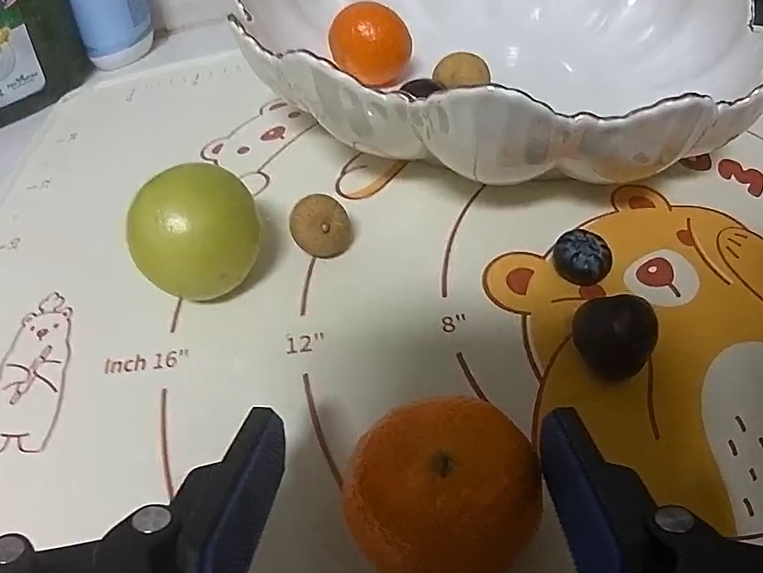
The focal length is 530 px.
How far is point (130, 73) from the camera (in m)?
0.335
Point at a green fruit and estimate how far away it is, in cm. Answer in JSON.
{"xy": [193, 231], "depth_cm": 15.8}
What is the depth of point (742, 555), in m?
0.066
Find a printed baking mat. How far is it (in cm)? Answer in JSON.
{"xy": [91, 231], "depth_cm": 21.7}
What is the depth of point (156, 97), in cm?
30.2
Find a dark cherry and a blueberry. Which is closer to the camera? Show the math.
Dark cherry: at (615, 338), depth ≈ 14.5 cm
Blueberry: at (584, 254), depth ≈ 17.7 cm
Depths: 14.5 < 17.7
Closer: dark cherry
